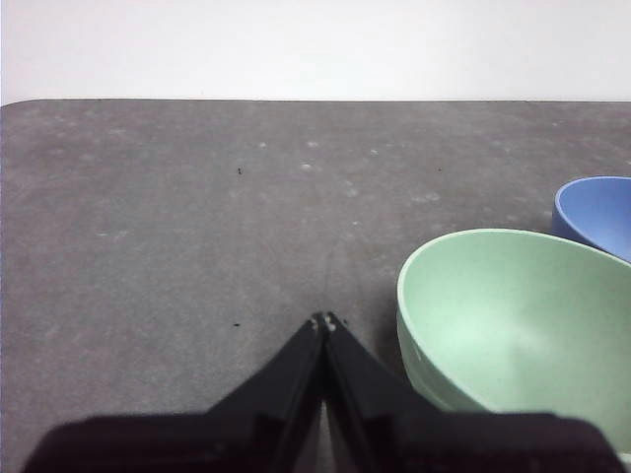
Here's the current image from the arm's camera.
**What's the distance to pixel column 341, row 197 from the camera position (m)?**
0.476 m

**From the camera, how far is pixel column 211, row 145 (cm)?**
58.7 cm

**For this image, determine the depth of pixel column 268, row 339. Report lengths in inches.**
11.7 in

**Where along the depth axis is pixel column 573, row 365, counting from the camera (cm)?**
26.1 cm

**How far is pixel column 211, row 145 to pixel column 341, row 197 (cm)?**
21.5 cm

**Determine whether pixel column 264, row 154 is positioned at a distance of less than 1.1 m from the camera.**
yes

